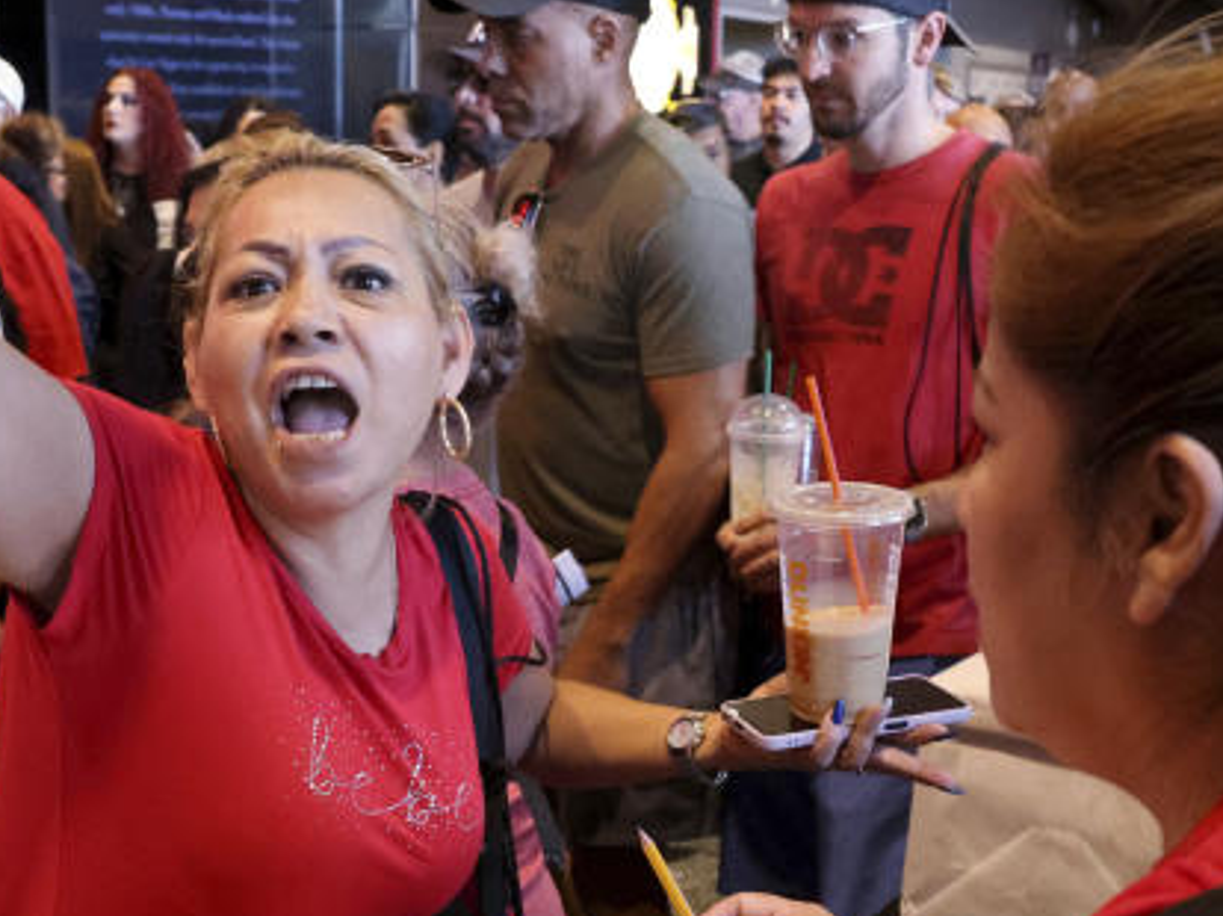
[request] Based on this photo, what's the distance between the plastic cup with iced drink located at (840, 589) and the drinking straw located at (837, 489)?
[reply] The distance is about 0.06 metres.
[request] How long is the plastic cup with iced drink located at (840, 589) in actual size?
[reply] My estimate is 0.14 metres.
[request] How long is it, the cell phone located at (893, 719)?
[reply] About 0.14 metres.
